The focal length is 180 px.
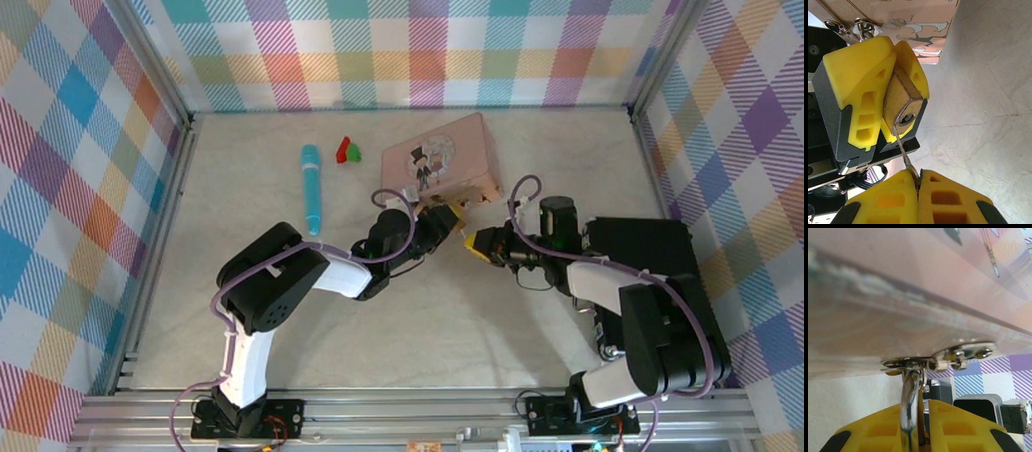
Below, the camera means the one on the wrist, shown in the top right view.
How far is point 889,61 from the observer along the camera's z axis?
0.284 feet

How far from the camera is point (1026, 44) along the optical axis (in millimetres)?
146

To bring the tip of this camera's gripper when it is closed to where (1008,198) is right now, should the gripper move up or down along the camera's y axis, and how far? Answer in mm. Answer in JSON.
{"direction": "down", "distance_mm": 42}

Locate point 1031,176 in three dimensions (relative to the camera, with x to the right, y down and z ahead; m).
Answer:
(0.088, 0.051, 0.146)

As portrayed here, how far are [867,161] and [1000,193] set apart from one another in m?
0.130

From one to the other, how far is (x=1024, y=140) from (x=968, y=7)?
152 millimetres

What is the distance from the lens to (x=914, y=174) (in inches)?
3.32

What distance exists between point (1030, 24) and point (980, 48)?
0.053 metres

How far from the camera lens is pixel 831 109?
0.093 meters

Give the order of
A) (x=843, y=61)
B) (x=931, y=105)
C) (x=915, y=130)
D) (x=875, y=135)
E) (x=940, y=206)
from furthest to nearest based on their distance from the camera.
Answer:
(x=931, y=105) → (x=915, y=130) → (x=875, y=135) → (x=843, y=61) → (x=940, y=206)

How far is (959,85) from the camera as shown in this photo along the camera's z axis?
22.1cm

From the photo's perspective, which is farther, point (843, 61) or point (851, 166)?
point (851, 166)

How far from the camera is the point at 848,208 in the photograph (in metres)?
0.060

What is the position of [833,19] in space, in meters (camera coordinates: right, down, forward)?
(-0.052, -0.055, 0.108)

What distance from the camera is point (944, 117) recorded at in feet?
0.834

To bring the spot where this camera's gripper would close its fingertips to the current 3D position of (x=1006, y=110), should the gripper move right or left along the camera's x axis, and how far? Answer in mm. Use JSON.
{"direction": "right", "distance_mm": 78}

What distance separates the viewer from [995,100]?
175 mm

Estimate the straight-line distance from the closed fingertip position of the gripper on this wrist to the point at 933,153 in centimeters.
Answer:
19.4

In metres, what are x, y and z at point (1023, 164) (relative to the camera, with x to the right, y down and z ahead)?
(0.085, 0.043, 0.151)

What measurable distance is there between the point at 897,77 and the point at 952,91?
152mm

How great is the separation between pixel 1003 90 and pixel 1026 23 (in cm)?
5.5

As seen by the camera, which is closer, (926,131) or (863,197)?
(863,197)

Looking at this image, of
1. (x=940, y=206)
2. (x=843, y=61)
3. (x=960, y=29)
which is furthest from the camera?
(x=960, y=29)

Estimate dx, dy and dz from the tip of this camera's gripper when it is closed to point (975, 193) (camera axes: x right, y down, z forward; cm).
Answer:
(2.2, -0.5, -2.4)

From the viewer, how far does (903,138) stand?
13.1 centimetres

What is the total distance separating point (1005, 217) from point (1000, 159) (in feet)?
0.173

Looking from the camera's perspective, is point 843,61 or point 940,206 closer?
point 940,206
